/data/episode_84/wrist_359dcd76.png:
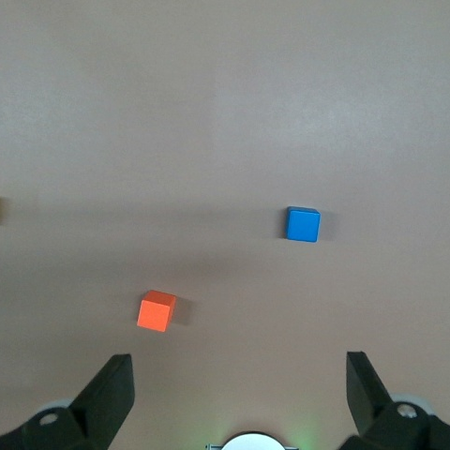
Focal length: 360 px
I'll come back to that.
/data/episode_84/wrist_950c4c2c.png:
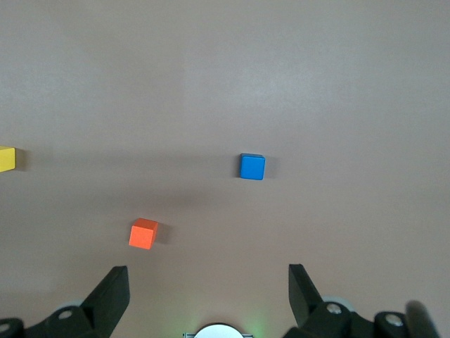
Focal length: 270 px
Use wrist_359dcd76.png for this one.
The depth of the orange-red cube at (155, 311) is 24.5 in.
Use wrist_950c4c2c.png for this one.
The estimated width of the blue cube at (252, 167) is 2.1 in.
